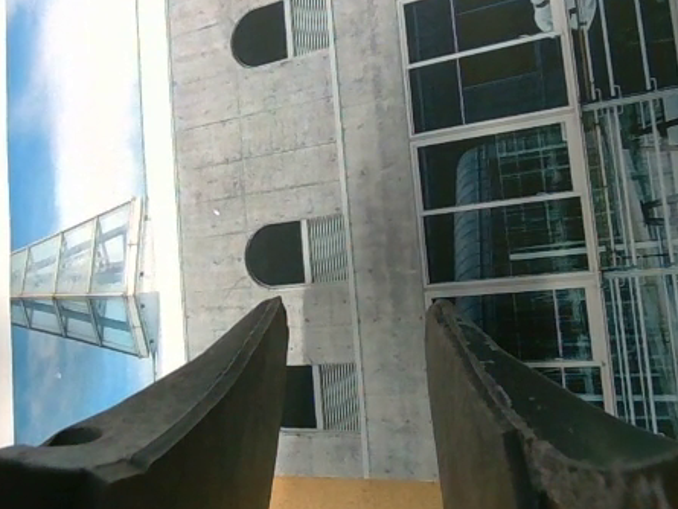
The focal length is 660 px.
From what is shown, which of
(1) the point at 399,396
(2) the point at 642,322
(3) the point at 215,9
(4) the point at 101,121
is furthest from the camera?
(4) the point at 101,121

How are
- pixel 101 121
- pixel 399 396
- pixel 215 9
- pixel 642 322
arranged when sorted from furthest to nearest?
pixel 101 121, pixel 215 9, pixel 399 396, pixel 642 322

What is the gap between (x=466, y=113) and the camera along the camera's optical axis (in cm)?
15.2

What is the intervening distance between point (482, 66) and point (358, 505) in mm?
109

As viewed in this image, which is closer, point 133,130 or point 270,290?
point 270,290

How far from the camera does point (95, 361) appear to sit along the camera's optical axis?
0.672 ft

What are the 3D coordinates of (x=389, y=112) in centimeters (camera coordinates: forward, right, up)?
(16.1, 1.2, 3.5)

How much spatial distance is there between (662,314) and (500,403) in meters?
0.064

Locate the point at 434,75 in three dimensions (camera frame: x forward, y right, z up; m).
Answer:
(0.156, 0.023, 0.043)

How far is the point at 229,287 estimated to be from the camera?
0.596 ft

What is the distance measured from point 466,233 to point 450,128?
25 millimetres

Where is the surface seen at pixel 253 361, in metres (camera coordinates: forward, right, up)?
(0.107, -0.014, -0.017)

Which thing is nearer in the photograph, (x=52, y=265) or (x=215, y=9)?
(x=215, y=9)

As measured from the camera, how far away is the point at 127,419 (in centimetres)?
8.3

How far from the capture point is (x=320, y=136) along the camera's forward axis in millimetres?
170

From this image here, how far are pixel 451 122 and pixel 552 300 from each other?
0.047 metres

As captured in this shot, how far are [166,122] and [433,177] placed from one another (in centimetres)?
8.6

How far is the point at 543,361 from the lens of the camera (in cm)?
14.2

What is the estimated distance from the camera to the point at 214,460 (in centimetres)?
8.0

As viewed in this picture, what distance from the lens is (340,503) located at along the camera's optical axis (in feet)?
0.538

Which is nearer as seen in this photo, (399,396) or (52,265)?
(399,396)

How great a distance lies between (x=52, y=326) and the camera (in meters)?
0.215
